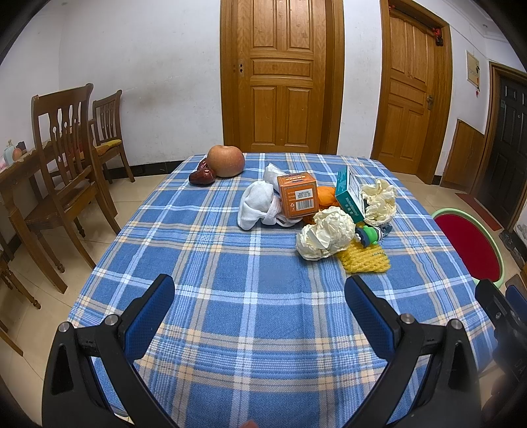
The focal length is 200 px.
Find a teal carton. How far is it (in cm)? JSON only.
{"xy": [348, 188], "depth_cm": 23.3}
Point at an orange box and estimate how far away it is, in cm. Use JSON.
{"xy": [299, 195], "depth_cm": 23.6}
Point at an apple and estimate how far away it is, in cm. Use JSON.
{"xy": [226, 161], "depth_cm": 36.6}
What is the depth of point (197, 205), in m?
0.315
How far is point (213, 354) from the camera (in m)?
0.137
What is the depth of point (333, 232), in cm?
19.5
